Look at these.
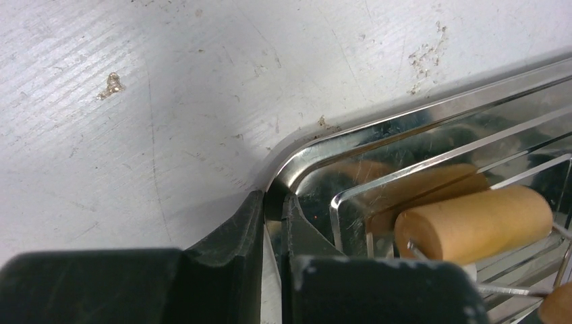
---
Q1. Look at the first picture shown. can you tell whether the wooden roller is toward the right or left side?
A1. right

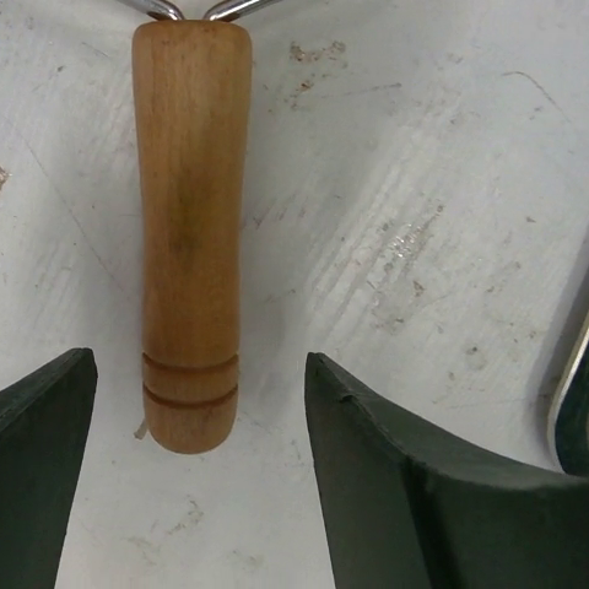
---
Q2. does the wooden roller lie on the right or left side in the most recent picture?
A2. left

